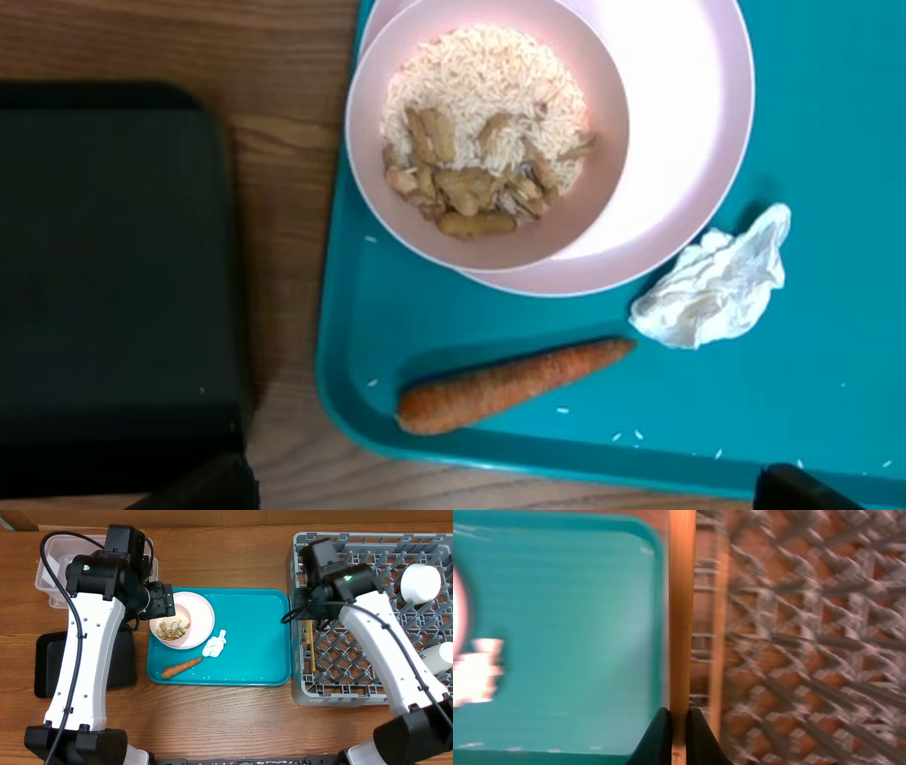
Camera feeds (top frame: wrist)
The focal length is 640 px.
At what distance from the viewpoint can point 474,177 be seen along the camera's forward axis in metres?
0.28

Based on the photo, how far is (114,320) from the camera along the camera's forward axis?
0.33 metres

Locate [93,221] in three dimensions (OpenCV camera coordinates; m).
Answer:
(-0.172, -0.016, 0.321)

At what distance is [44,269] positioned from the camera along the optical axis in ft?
1.07

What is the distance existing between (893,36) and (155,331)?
1.320 ft

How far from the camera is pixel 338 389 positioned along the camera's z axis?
13.10 inches

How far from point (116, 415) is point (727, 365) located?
0.32m

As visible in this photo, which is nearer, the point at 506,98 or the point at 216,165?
the point at 506,98

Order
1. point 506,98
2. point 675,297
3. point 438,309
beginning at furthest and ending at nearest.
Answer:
1. point 438,309
2. point 675,297
3. point 506,98

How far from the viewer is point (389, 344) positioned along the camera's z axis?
1.099 feet

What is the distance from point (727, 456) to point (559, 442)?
0.320 feet

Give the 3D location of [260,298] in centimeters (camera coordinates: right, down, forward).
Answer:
(-9.7, 2.2, 33.2)

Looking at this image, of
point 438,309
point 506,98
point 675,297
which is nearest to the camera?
point 506,98

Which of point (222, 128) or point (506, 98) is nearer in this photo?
point (506, 98)

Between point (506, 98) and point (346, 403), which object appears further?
point (346, 403)

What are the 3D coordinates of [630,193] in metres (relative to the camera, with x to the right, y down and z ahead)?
(0.089, -0.031, 0.314)

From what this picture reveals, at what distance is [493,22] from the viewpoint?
0.929 ft

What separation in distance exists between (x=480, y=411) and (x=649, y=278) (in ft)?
0.36

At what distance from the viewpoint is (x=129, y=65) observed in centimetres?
31.2

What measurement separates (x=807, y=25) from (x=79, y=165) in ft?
1.19

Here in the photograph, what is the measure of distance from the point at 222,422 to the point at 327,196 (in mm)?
130

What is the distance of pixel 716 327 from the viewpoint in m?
0.31

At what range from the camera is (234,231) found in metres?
0.32
